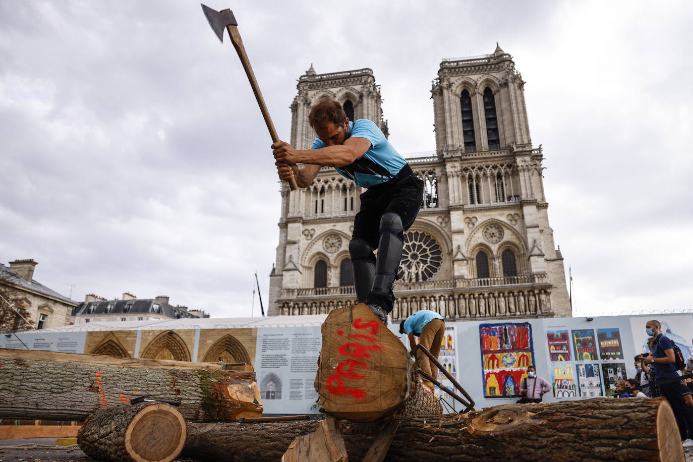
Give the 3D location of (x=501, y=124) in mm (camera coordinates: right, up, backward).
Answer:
(9897, 6775, -28438)

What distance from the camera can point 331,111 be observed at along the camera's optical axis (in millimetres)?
2686

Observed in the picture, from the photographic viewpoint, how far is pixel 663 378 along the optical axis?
5094 millimetres

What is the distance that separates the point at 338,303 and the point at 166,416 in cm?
2137

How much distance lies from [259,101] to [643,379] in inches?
334

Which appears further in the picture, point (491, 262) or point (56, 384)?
point (491, 262)

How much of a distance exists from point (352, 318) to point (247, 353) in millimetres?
10194

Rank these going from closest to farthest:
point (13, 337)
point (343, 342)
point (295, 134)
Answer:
point (343, 342), point (13, 337), point (295, 134)

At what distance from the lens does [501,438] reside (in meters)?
1.91

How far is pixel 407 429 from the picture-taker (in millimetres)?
2240

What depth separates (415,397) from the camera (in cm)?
256

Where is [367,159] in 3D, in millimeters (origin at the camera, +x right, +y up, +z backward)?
(131, 438, -2717)

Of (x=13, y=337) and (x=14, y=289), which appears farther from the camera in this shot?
(x=14, y=289)

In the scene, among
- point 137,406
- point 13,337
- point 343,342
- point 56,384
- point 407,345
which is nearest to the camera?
point 343,342

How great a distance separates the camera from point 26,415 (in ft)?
13.8

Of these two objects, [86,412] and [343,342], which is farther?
[86,412]

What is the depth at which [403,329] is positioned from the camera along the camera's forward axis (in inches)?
224

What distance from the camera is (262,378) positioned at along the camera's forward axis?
10938mm

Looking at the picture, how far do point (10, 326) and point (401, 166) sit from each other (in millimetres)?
24439

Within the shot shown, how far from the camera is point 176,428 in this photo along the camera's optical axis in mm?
3320

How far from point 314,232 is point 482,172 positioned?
35.5 ft

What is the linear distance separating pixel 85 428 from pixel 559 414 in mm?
3654

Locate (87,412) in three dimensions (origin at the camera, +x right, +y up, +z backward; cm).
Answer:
(-253, -177, -434)
